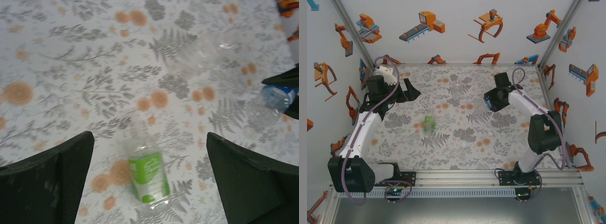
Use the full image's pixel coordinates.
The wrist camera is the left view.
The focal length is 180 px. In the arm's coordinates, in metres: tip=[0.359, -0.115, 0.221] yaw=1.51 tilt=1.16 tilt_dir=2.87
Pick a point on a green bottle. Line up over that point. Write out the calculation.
Green bottle: pixel (147, 175)
Where the gripper would land: (102, 147)
Gap right in the image: about 0.067 m
Gap up in the image: about -0.046 m
Image right, in the arm's axes = (cos(yaw), sin(yaw)) = (cos(1.51), sin(1.51)) = (0.061, 0.998)
Image up, in the arm's axes = (-sin(yaw), cos(yaw)) = (-0.998, 0.061)
Move = gap right * image right + gap up * image up = 0.067 * (0.061, 0.998) + (-0.046) * (-0.998, 0.061) = (0.050, 0.064) m
Target = tip + move = (0.359, -0.115) + (0.050, 0.064) = (0.409, -0.051) m
Distance to move = sqrt(0.050^2 + 0.064^2) = 0.081 m
Lined up before moving (within 0.02 m)? 0.081 >= 0.02, so no
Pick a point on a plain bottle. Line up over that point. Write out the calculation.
Plain bottle: pixel (205, 51)
Where the gripper would land: (102, 147)
Gap right in the image: about 0.261 m
Gap up in the image: about 0.260 m
Image right, in the arm's axes = (cos(yaw), sin(yaw)) = (cos(1.51), sin(1.51)) = (0.061, 0.998)
Image up, in the arm's axes = (-sin(yaw), cos(yaw)) = (-0.998, 0.061)
Move = gap right * image right + gap up * image up = 0.261 * (0.061, 0.998) + 0.260 * (-0.998, 0.061) = (-0.244, 0.276) m
Target = tip + move = (0.359, -0.115) + (-0.244, 0.276) = (0.115, 0.161) m
Distance to move = sqrt((-0.244)^2 + 0.276^2) = 0.368 m
Lined up before moving (within 0.02 m)? 0.368 >= 0.02, so no
